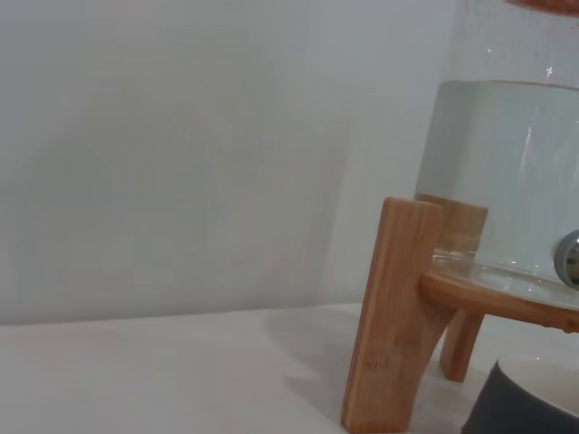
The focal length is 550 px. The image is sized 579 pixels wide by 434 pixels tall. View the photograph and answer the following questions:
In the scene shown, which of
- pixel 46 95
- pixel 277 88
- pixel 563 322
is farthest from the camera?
pixel 277 88

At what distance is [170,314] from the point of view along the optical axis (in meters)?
0.495

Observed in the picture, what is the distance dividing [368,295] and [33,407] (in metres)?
0.200

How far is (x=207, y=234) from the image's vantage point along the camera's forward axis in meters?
0.496

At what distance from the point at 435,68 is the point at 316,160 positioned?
0.608 ft

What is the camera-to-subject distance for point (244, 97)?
0.481m

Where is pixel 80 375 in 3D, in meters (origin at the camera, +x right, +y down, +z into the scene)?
(-0.129, 0.100, 0.354)

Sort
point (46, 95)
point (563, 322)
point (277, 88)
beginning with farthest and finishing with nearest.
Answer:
point (277, 88) → point (46, 95) → point (563, 322)

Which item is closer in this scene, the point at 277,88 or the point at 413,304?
the point at 413,304

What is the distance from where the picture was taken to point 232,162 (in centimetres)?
49.2

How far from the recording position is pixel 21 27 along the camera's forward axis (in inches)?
14.57

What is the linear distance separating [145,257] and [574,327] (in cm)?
32.2

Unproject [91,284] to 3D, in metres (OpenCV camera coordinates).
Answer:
(-0.155, 0.053, 0.448)

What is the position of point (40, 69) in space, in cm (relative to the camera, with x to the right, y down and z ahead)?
(-16.8, -10.4, 38.4)

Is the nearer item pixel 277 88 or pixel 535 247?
pixel 535 247

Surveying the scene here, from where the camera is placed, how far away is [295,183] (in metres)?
0.539

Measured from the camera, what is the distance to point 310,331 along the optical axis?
0.502m

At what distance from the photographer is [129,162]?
0.439 m

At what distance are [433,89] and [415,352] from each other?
375 mm

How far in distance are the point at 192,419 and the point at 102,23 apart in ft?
0.916

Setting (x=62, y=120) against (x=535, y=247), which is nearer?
(x=535, y=247)

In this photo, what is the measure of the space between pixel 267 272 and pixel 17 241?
23.0 centimetres

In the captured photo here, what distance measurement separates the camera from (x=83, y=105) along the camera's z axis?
1.337 ft
